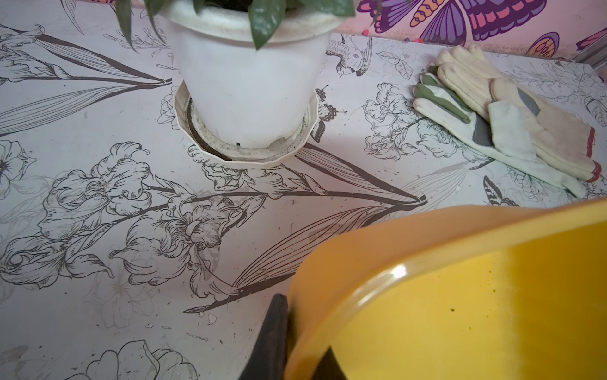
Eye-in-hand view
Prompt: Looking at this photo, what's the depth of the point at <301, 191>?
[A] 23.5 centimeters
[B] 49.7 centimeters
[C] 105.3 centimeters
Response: [A]

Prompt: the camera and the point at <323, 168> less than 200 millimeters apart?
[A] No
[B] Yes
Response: [A]

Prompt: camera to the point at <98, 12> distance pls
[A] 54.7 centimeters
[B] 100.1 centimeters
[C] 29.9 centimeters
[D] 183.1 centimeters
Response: [C]

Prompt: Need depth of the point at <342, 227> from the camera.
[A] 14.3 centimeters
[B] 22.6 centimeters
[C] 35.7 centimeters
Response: [B]

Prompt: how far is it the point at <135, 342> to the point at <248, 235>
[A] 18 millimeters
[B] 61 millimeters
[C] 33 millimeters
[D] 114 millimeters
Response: [D]

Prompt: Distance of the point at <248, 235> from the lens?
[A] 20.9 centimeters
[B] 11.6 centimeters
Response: [A]

